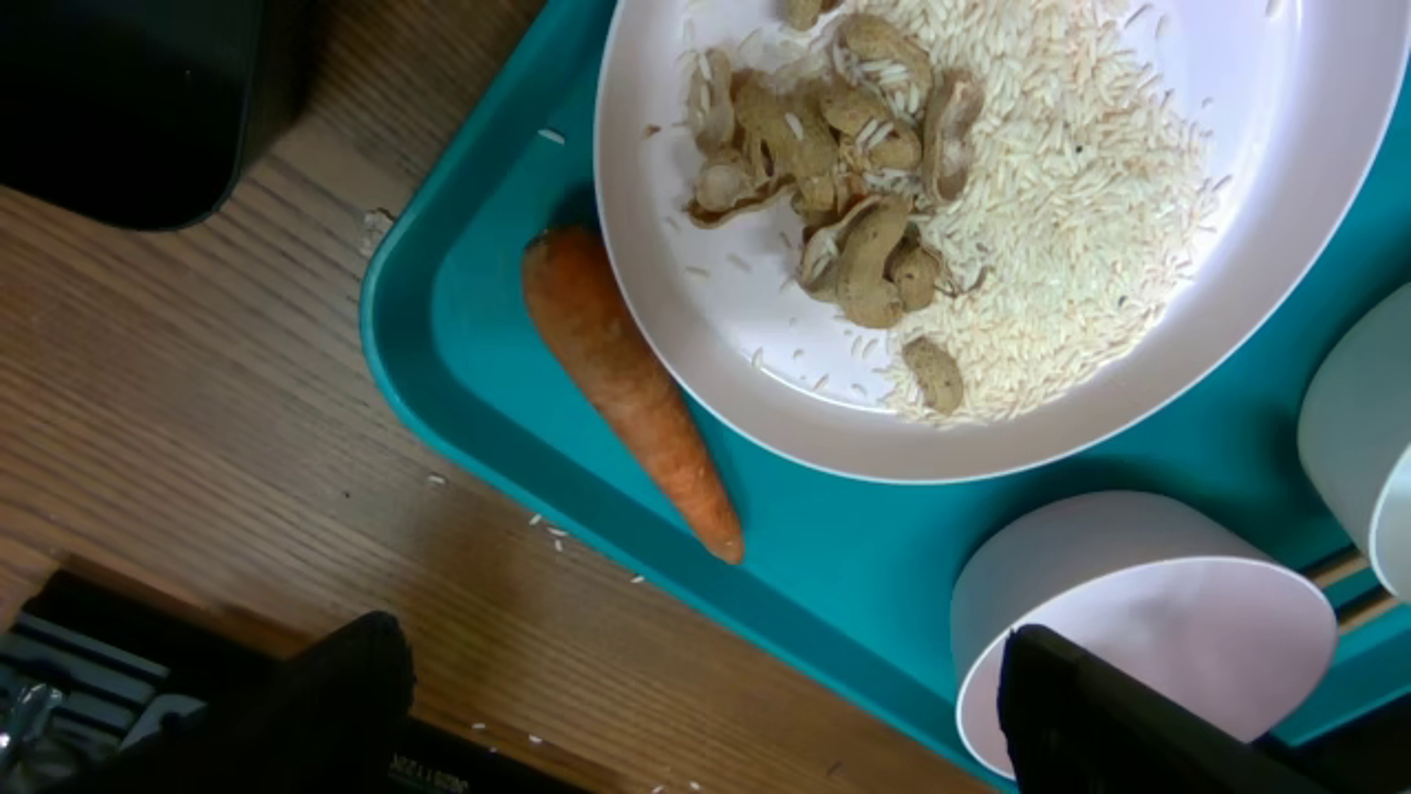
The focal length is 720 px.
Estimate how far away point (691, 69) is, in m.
0.170
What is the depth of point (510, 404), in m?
0.223
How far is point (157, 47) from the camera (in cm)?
16.9
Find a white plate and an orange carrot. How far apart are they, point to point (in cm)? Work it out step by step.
White plate: pixel (1301, 69), depth ≈ 17.3 cm
Orange carrot: pixel (600, 349), depth ≈ 18.3 cm
Difference across the image ≈ 18.5 cm
Depth difference = 18.3 - 17.3 = 1.0 cm
Straight-line distance = sqrt(difference across the image^2 + depth difference^2) = sqrt(18.5^2 + 1.0^2) = 18.5 cm
